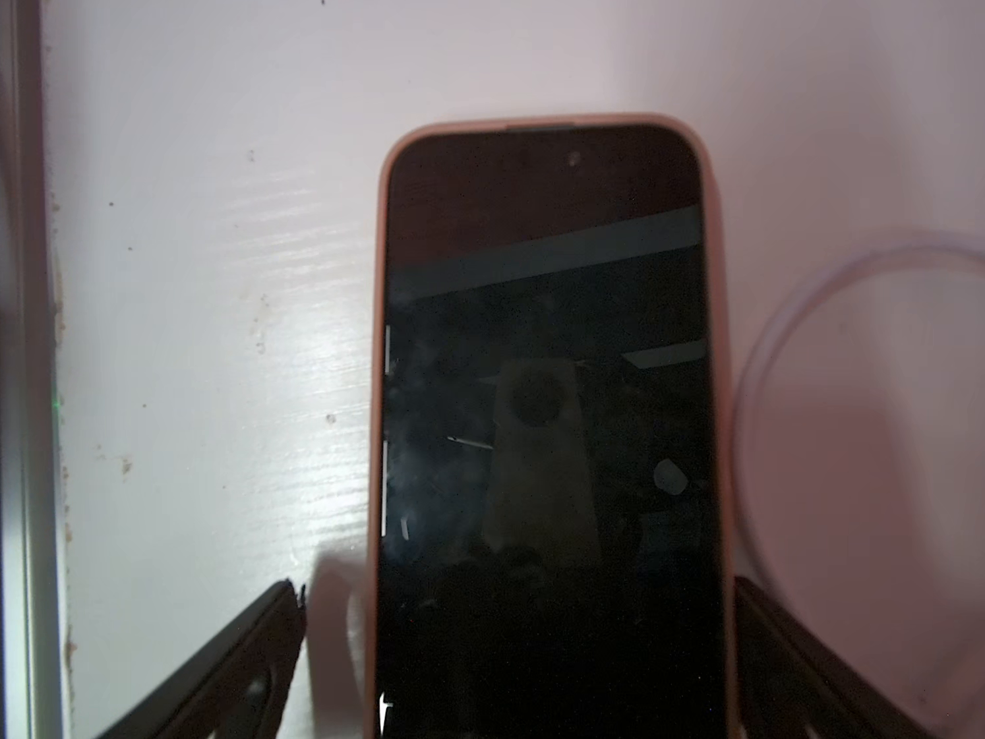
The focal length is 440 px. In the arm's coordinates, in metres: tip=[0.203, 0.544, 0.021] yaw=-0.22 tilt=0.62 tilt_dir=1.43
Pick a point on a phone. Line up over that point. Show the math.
Phone: pixel (546, 411)
Where the gripper would land: (505, 605)
Gap right in the image ≈ 0.009 m
Gap up in the image ≈ 0.039 m
Image right, in the arm's axes = (cos(yaw), sin(yaw)) = (cos(-0.22), sin(-0.22)) = (0.976, -0.218)
Image up, in the arm's axes = (-sin(yaw), cos(yaw)) = (0.218, 0.976)
Move = gap right × image right + gap up × image up = 0.009 × (0.976, -0.218) + 0.039 × (0.218, 0.976) = (0.017, 0.036) m
Target = tip + move = (0.203, 0.544) + (0.017, 0.036) = (0.220, 0.580) m
Length of the move = √(0.017² + 0.036²) = 0.040 m
Lined up before the move (within 0.02 m)? 0.040 ≥ 0.02, so no
